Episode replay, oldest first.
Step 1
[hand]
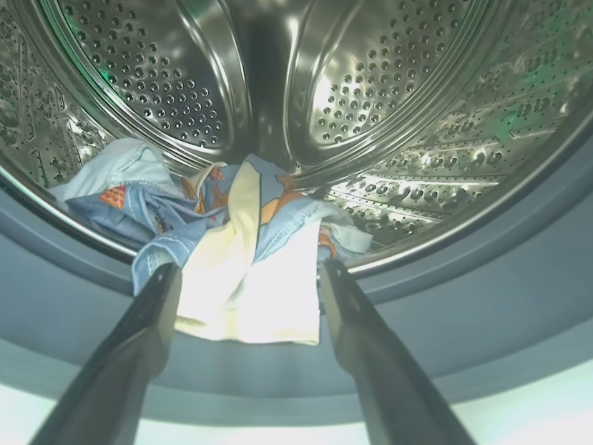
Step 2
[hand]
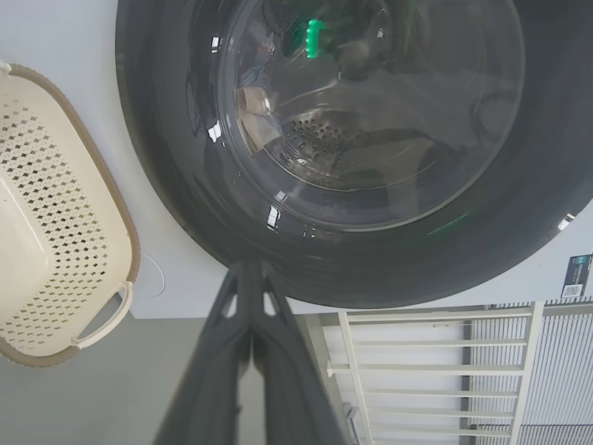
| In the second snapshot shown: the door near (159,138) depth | 35.8 cm |
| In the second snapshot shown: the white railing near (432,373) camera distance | 167.2 cm |
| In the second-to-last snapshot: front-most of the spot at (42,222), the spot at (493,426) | the spot at (42,222) |
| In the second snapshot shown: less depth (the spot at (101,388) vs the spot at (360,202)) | the spot at (360,202) |
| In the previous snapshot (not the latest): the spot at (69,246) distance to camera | 16.0 cm |
